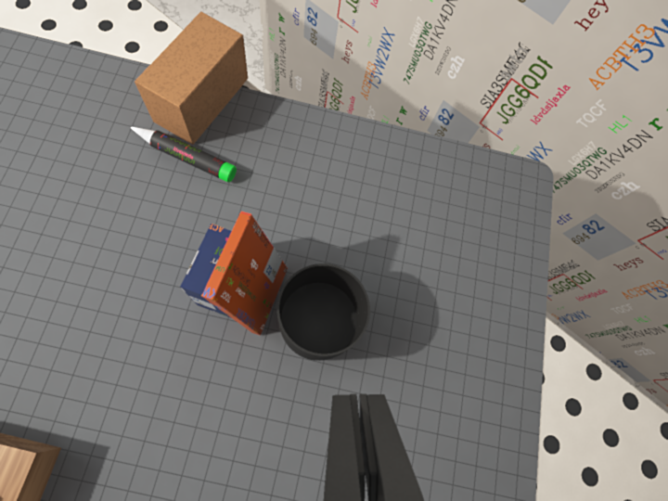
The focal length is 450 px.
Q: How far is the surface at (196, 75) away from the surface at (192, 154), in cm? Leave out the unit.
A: 6.2
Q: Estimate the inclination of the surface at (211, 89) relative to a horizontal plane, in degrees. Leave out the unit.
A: 90
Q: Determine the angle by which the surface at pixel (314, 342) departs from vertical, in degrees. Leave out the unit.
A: 90
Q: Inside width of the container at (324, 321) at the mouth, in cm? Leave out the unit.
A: 6.2
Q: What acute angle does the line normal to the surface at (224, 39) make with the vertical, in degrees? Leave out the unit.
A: 0
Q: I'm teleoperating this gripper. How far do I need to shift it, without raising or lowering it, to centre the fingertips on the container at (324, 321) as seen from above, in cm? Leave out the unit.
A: 6.2
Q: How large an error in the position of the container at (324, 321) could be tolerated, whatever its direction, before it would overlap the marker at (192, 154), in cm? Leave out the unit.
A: 10.8
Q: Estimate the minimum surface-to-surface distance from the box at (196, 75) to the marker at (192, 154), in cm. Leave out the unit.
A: 0.5
